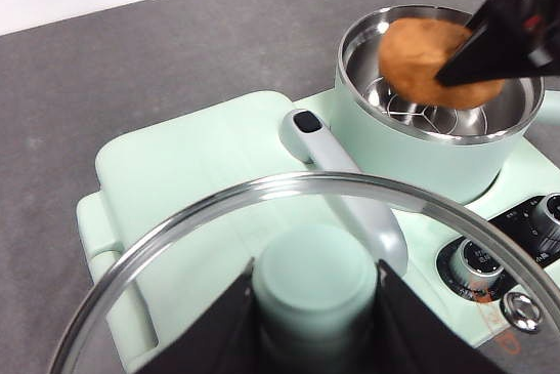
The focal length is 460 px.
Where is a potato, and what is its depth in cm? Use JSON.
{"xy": [422, 59], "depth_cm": 34.5}
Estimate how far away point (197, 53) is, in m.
0.568
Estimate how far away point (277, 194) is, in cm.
18.9
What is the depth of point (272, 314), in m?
0.102
